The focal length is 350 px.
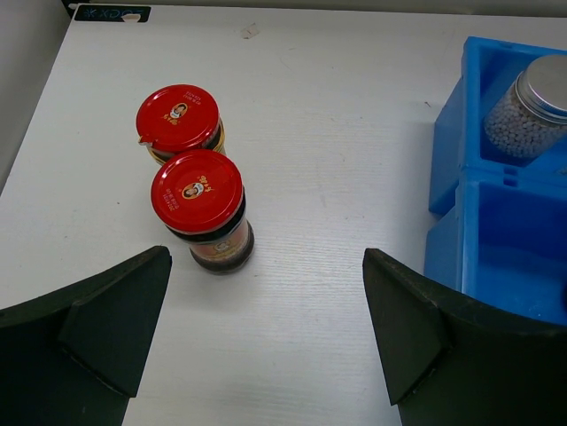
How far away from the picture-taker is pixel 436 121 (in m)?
0.42

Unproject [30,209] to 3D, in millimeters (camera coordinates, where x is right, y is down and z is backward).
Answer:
(-280, -8, -392)

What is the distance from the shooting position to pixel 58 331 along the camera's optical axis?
0.08 meters

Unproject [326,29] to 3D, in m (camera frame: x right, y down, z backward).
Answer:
(0.071, -0.267, -0.495)

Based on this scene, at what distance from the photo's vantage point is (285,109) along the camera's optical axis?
44.0 centimetres

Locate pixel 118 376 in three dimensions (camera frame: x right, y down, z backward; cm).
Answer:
(-4.9, 4.9, -10.6)

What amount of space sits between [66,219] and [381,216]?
35.1cm

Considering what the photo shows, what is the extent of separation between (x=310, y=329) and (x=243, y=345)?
6.7 cm

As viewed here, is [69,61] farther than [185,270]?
Yes

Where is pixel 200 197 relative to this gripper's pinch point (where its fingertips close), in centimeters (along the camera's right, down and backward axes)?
(-4.8, -3.0, -9.6)

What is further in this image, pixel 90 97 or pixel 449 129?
pixel 90 97

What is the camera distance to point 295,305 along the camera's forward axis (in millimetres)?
347

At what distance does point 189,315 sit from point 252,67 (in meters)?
0.33

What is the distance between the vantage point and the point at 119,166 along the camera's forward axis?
1.348 feet

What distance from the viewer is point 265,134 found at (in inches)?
16.79

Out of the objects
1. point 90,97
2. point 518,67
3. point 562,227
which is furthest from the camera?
point 90,97

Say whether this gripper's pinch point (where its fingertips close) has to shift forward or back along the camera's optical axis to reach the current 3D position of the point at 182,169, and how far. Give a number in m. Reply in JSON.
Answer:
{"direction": "forward", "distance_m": 0.104}

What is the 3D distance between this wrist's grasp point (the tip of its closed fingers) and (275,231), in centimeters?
22.8

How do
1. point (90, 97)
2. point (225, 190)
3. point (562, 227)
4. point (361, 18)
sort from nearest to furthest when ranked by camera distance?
point (225, 190) < point (562, 227) < point (90, 97) < point (361, 18)

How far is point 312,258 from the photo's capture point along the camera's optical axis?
0.36 meters

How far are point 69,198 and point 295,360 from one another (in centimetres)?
30.7

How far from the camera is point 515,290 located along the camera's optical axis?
0.35 metres

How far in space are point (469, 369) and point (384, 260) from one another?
60 millimetres

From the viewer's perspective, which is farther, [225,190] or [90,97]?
[90,97]

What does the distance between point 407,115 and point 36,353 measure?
1.475ft

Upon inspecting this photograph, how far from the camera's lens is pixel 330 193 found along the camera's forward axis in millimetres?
394

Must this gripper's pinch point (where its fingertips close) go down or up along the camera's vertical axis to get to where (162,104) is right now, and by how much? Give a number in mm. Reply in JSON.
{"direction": "up", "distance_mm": 106}
